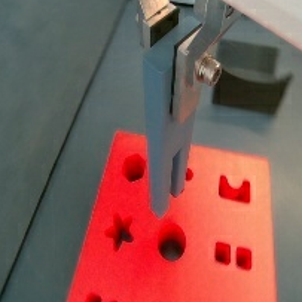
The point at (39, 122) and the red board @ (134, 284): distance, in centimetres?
24.6 centimetres
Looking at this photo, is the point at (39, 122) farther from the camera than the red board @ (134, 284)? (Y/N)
Y
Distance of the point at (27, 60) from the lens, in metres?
0.358 metres
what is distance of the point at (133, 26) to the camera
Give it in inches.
21.8 inches
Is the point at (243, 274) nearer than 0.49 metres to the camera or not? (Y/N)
Y
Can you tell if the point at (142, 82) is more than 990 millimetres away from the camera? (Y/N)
N
